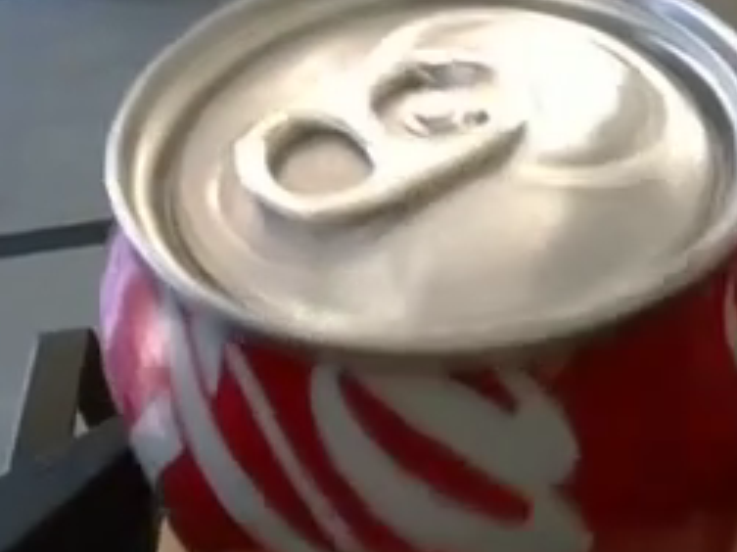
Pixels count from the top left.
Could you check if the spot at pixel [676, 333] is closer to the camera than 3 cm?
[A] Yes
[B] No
[B] No
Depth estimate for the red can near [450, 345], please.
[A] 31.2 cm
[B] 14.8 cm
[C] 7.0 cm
[C] 7.0 cm
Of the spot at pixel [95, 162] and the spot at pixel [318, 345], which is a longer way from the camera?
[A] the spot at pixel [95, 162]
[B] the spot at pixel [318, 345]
[A] the spot at pixel [95, 162]
